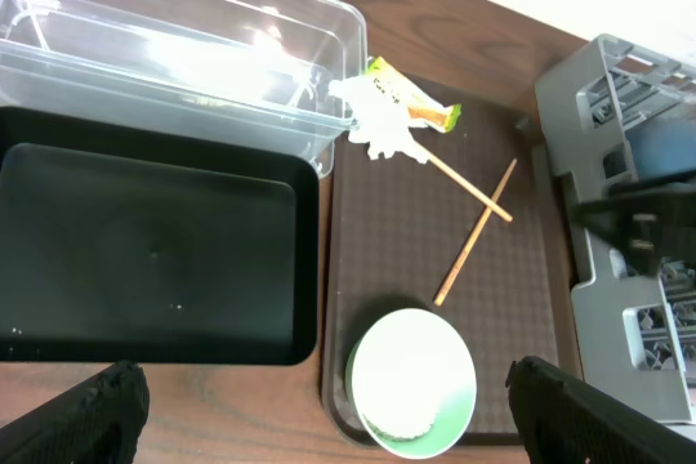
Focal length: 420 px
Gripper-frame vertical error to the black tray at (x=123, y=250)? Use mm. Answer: down: 95 mm
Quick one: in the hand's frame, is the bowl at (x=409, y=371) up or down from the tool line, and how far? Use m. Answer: down: 0.214 m
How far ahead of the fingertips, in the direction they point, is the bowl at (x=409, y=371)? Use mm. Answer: 220 mm
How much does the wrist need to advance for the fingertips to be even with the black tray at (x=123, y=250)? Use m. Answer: 0.235 m
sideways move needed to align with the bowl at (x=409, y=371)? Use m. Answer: right: 0.078 m
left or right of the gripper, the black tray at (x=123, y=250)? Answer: left
